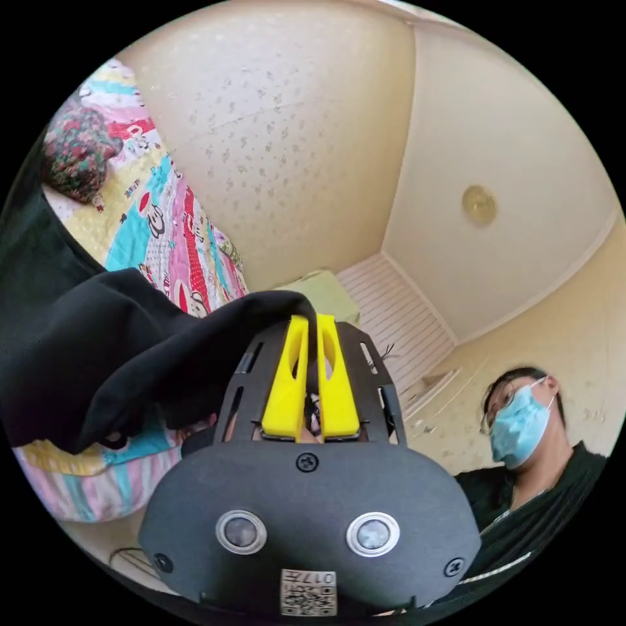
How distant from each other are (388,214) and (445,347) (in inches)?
101.40

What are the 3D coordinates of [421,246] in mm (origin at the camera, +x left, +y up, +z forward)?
(-1785, 1244, 2693)

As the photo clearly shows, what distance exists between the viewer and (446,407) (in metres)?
1.412

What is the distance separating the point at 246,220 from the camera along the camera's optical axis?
161.6 cm

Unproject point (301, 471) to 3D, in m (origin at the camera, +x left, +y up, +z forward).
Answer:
(0.004, -0.045, 0.045)

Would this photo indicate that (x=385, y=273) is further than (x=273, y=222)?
Yes

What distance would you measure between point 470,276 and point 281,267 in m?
2.777

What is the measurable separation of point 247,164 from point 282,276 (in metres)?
1.561

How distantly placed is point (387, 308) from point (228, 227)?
2.750 meters

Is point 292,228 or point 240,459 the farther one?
point 292,228

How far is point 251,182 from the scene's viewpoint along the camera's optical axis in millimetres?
1333

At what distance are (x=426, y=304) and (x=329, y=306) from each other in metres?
2.041

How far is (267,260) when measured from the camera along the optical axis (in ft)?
7.202

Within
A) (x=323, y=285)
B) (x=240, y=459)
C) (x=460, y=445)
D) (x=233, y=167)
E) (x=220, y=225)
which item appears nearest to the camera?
(x=240, y=459)

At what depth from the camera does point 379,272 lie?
3.427 m

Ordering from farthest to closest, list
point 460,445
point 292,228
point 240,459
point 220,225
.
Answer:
1. point 292,228
2. point 220,225
3. point 460,445
4. point 240,459

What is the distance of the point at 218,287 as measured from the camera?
92.9cm

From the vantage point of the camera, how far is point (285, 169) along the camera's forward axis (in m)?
1.386

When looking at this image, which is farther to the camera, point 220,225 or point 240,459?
point 220,225

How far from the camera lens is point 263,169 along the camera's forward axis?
4.193 feet

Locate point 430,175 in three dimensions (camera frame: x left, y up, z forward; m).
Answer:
(-1.584, 1.997, 1.787)

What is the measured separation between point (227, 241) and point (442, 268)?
3.062m

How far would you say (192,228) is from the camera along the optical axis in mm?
892
